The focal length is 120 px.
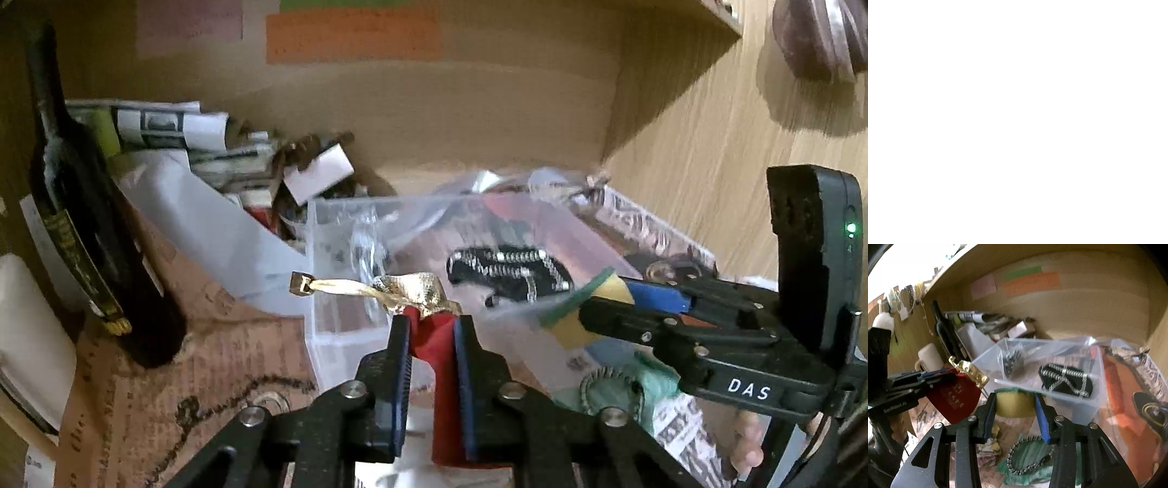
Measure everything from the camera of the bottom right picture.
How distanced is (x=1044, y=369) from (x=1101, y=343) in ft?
0.80

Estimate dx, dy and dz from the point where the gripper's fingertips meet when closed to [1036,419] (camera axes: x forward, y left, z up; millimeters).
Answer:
(55, -34, -51)

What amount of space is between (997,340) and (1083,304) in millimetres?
304

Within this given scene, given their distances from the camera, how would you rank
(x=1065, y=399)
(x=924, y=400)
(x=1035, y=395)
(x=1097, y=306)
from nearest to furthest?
(x=1035, y=395) < (x=1065, y=399) < (x=1097, y=306) < (x=924, y=400)

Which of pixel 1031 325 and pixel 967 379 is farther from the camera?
pixel 1031 325

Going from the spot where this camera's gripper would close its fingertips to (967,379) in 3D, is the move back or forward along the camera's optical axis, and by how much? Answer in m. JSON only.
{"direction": "forward", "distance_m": 0.034}

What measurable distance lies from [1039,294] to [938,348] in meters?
0.44

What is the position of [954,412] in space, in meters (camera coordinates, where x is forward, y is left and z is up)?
(0.143, 0.089, -0.064)

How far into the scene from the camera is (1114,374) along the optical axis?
8.14 inches

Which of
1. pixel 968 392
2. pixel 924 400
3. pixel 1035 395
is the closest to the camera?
pixel 1035 395

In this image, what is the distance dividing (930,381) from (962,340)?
0.27m

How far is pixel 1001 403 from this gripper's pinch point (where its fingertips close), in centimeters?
3.2

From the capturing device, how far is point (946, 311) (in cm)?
39.1

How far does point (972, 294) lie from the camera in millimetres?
426

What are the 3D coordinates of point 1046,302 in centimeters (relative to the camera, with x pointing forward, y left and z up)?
(32.1, -10.1, 21.2)

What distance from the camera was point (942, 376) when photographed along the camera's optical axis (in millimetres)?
133

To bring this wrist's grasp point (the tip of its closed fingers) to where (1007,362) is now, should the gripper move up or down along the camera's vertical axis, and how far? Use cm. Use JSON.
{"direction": "up", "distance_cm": 5.1}

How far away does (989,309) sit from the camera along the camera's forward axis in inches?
17.31

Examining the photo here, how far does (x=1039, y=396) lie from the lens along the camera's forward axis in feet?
0.33

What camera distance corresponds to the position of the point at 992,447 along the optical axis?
0.14 meters

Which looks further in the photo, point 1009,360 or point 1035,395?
point 1009,360

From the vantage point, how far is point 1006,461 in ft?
0.40

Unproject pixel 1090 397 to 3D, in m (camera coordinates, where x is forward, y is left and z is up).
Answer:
(0.171, -0.135, -0.052)

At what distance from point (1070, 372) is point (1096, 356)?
0.229 ft

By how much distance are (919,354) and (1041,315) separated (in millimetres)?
459

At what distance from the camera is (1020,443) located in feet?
0.43
